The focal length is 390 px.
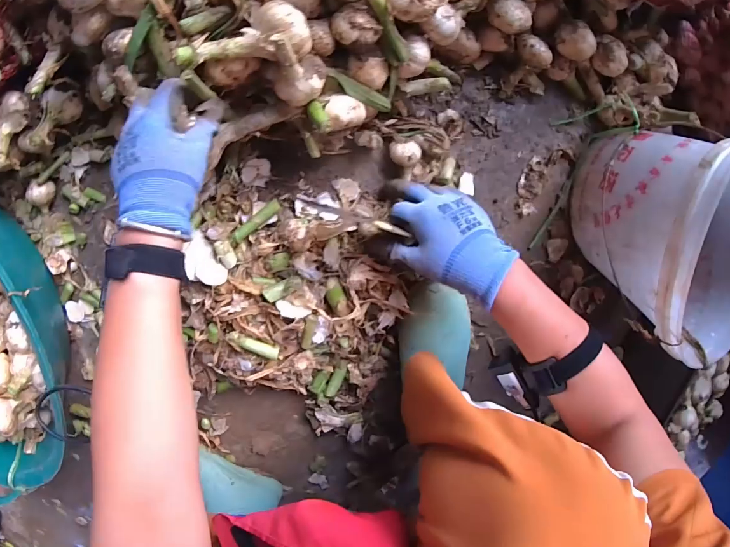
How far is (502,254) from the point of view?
35.0 centimetres

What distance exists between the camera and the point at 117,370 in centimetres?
22.4

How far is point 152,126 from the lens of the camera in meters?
0.247

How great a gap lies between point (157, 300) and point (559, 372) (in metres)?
0.341

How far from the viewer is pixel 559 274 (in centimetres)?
53.9

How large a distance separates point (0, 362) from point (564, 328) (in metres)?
0.618

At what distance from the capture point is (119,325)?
9.07 inches

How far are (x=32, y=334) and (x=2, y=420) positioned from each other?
0.451 ft

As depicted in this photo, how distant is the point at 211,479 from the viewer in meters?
0.530

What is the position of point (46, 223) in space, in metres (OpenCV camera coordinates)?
(-0.423, -0.071, 0.394)

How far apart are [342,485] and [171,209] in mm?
579

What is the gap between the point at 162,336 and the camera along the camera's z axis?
0.246 metres

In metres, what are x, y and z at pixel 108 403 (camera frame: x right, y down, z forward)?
(-0.174, 0.092, 0.216)

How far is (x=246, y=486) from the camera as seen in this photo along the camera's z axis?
55.0 centimetres

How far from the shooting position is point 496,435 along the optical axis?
24.7cm

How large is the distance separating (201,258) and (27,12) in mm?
382

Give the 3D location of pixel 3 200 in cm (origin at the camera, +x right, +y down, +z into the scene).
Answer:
(-50.4, -10.9, 36.8)
